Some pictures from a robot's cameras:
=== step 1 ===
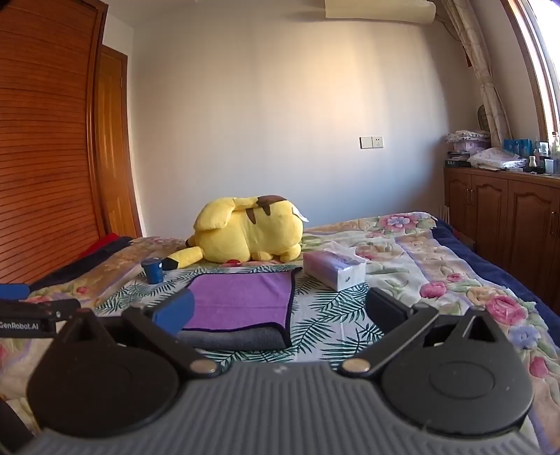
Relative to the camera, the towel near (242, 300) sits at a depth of 1.8 feet.
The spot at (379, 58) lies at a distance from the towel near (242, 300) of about 6.3 feet.
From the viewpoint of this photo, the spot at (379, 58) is 5.0 feet away.
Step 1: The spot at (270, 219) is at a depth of 2.8 feet.
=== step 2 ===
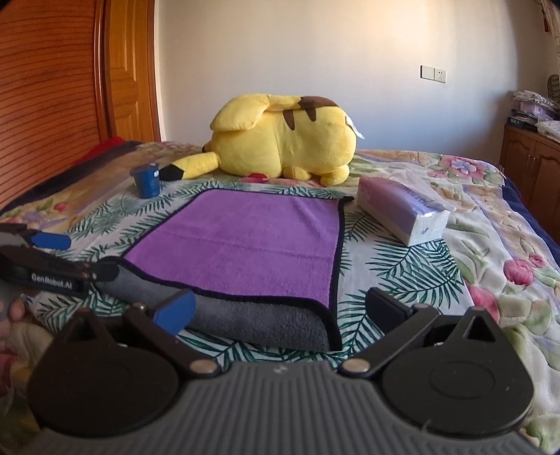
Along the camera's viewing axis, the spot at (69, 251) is 1.1 feet out.
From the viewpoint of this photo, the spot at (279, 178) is 2.1 feet away.
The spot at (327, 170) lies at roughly 2.1 feet from the camera.
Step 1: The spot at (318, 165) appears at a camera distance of 5.9 feet.
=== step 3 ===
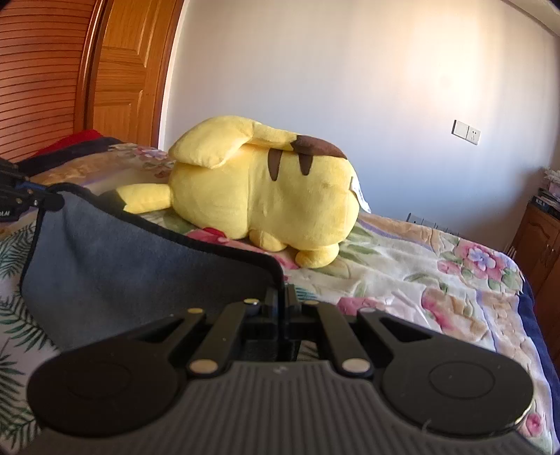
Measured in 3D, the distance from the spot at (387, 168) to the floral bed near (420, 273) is 3.1 feet.
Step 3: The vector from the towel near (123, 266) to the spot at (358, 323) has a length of 0.6 feet.
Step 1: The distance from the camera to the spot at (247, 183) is 6.2 feet.
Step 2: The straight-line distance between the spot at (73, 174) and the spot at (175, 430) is 2.9 feet.
